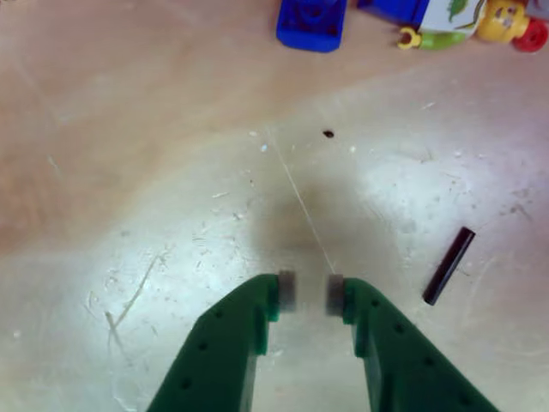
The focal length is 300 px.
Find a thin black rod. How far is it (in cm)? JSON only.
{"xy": [448, 265], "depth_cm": 14.2}
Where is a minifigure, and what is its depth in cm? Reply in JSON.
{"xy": [468, 17], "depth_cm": 12.2}
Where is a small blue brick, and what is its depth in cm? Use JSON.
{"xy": [311, 21], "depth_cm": 12.5}
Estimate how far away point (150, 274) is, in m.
0.147
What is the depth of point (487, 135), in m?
0.133
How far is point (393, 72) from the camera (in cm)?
13.1
